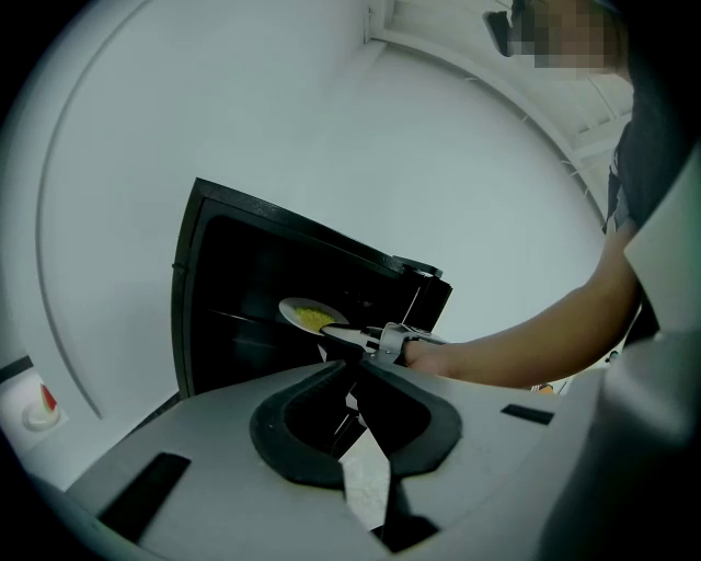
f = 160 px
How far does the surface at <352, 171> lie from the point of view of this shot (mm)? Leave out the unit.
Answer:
824
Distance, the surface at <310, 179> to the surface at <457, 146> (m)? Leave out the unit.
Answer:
0.932
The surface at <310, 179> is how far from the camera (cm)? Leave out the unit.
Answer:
84.0
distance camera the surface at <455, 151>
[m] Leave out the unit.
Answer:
0.767
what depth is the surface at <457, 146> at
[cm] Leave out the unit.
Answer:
75.8
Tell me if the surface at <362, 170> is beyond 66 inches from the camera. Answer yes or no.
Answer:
No.
